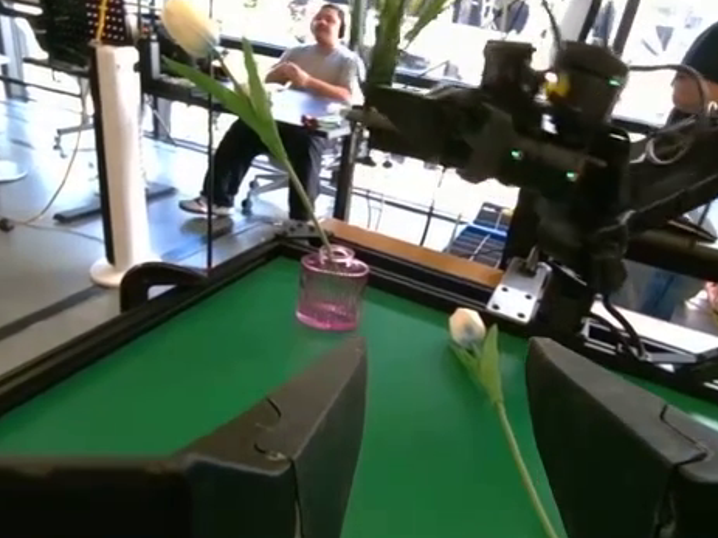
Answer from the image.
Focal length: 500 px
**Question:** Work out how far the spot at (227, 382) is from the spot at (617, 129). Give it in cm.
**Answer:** Best guess: 40.3 centimeters.

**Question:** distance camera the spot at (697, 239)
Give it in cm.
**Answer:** Approximately 77.9 centimeters.

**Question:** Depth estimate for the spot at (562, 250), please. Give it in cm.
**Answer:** 51.0 centimeters.

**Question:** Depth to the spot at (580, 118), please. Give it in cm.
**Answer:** Roughly 41.6 centimeters from the viewpoint.

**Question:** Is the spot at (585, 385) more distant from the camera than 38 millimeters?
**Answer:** yes

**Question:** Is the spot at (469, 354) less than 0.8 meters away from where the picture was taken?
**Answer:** yes

